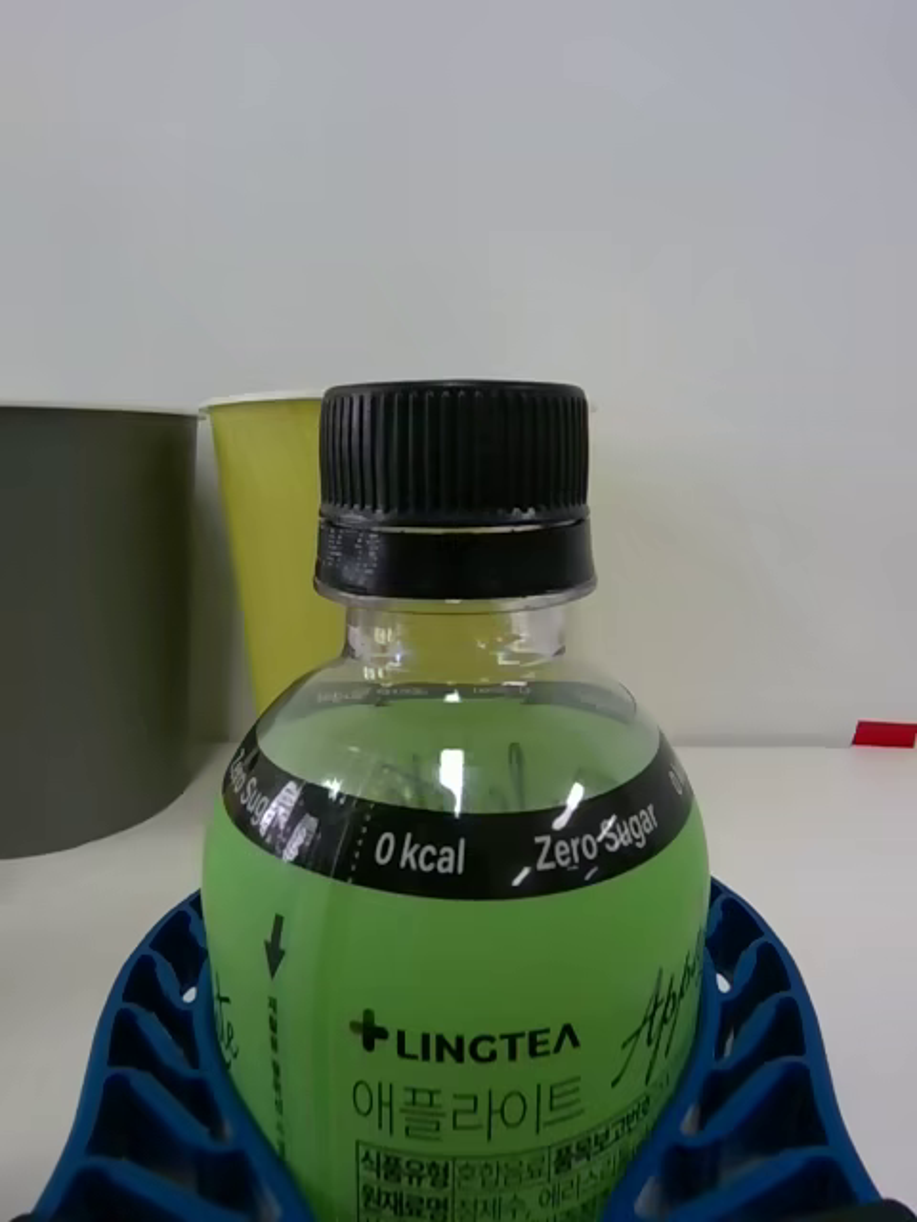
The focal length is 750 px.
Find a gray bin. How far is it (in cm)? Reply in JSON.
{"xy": [94, 531], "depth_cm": 36.0}
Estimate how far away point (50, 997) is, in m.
0.285
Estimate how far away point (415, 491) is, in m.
0.092
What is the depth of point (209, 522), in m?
0.484
